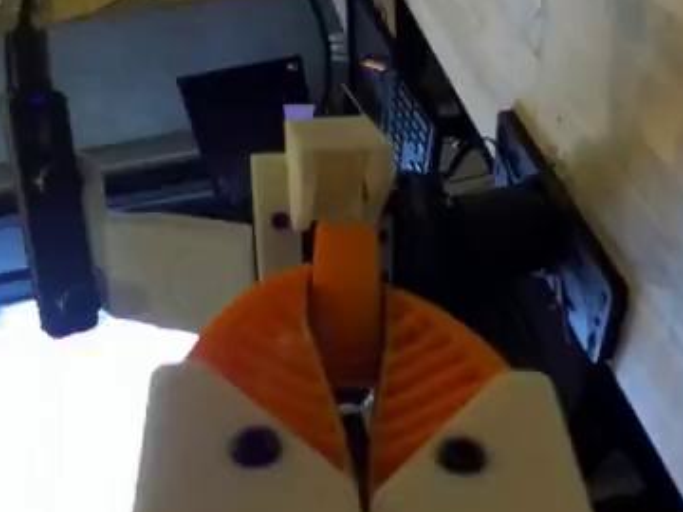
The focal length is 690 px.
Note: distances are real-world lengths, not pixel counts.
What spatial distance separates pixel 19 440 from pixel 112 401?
29.9cm

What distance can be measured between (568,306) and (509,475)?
0.34 m

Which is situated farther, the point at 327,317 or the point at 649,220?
the point at 649,220

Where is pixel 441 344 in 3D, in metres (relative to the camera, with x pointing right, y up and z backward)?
(0.025, -0.022, -0.170)

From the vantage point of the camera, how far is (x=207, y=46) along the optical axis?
7.885 feet

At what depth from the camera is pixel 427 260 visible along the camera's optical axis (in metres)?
0.40

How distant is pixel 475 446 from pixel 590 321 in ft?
1.01

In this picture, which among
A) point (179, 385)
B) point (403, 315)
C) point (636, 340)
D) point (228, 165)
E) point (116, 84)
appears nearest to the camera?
point (179, 385)

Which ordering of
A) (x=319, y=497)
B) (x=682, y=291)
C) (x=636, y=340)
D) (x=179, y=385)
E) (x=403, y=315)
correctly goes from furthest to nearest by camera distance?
(x=636, y=340), (x=682, y=291), (x=403, y=315), (x=179, y=385), (x=319, y=497)

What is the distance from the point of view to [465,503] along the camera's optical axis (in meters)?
0.13

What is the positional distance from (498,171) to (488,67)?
0.279 feet

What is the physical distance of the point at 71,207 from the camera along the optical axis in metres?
0.34

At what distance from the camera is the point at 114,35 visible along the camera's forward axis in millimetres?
2314

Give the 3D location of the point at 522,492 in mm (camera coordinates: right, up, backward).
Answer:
(34, -45, -130)

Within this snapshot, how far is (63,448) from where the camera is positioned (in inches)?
86.77

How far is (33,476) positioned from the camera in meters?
2.14

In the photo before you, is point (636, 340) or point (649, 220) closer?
point (649, 220)

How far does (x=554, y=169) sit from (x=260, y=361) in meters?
0.35

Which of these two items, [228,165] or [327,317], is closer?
[327,317]

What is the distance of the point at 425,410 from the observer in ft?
0.52

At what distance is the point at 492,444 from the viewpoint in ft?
0.47

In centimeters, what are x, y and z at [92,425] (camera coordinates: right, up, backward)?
(-80.6, -55.1, -225.3)

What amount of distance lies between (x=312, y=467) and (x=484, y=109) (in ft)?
1.66
